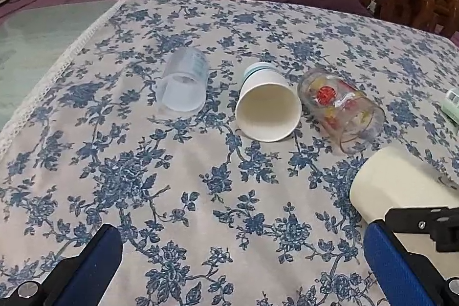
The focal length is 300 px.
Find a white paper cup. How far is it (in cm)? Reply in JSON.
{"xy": [267, 106], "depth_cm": 31.6}
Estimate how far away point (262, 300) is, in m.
0.204
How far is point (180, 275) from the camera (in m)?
0.214
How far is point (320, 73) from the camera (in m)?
0.355
